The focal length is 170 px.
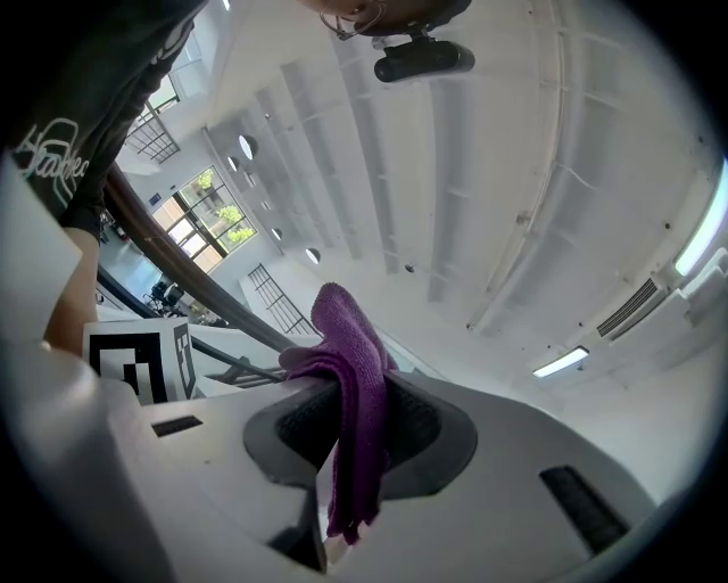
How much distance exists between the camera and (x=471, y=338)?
3740 mm

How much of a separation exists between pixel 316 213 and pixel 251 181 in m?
2.95

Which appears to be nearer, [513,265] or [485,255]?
[513,265]

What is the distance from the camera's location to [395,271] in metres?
5.15

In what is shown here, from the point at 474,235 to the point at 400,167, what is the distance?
1.69 metres

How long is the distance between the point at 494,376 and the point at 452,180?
13.352 feet

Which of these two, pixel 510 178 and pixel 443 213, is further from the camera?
pixel 443 213

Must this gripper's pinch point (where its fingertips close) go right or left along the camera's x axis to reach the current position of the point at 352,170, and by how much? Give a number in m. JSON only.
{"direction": "left", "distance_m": 0.268}

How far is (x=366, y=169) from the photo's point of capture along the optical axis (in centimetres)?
290.3

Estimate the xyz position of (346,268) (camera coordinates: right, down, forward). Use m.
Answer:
(-0.663, -0.667, 6.240)

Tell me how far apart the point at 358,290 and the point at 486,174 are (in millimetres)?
4522

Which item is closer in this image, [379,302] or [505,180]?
[505,180]

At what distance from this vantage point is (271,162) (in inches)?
170.65

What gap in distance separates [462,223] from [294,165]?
465.1 centimetres

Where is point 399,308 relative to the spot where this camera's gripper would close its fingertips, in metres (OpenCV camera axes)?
(1.015, 0.566, 4.693)

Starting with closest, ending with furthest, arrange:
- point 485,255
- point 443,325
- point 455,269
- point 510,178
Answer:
1. point 510,178
2. point 485,255
3. point 455,269
4. point 443,325

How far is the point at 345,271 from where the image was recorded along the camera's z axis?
6.17m

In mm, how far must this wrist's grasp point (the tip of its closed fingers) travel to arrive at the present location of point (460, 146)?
2718

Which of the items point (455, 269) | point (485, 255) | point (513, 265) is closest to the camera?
point (513, 265)

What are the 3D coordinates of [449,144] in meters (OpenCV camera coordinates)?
(1.127, -1.876, 1.737)

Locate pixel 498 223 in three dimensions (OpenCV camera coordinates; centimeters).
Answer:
(191.6, -89.2, 200.1)

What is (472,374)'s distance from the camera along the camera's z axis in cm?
327.9

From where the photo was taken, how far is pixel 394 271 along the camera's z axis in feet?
16.99

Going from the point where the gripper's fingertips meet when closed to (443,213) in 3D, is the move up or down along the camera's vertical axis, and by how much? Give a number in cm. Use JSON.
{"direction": "up", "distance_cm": 126.2}

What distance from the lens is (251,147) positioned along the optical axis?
7.959 ft

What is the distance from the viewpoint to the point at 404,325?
4485mm

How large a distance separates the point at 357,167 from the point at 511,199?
292.7 cm
